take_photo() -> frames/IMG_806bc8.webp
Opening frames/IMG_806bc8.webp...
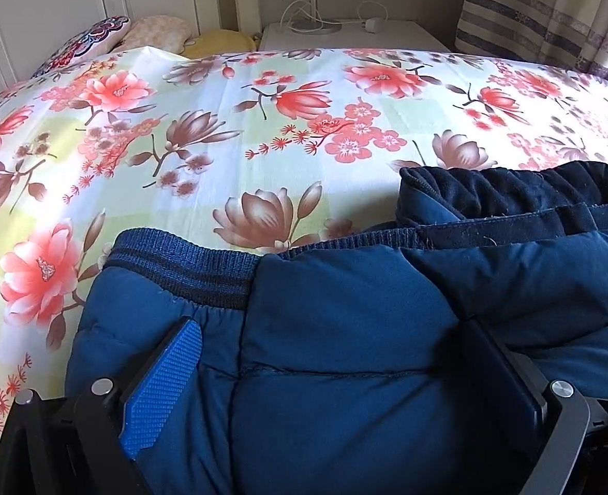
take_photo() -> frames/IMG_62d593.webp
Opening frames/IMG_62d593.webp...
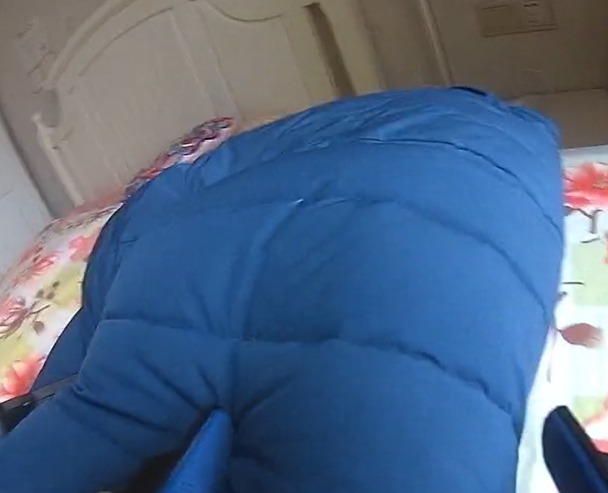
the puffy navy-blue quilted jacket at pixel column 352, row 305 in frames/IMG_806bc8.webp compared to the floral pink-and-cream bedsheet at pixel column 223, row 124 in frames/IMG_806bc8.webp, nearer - the puffy navy-blue quilted jacket
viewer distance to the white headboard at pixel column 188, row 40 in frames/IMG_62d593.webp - 119.2 cm
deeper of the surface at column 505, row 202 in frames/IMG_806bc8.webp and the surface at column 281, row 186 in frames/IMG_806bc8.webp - the surface at column 281, row 186 in frames/IMG_806bc8.webp
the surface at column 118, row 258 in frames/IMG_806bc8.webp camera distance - 11.8 cm
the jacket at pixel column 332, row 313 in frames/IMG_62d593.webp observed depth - 11.1 cm
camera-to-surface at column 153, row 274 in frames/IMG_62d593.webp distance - 15.0 cm
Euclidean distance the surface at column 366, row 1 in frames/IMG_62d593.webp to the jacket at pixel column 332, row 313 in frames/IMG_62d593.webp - 105.6 cm
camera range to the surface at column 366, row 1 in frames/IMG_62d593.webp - 96.1 cm
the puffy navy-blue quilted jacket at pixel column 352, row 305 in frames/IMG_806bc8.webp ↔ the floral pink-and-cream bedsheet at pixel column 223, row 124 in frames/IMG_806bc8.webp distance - 19.7 cm
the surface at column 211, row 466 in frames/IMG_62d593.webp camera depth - 9.0 cm
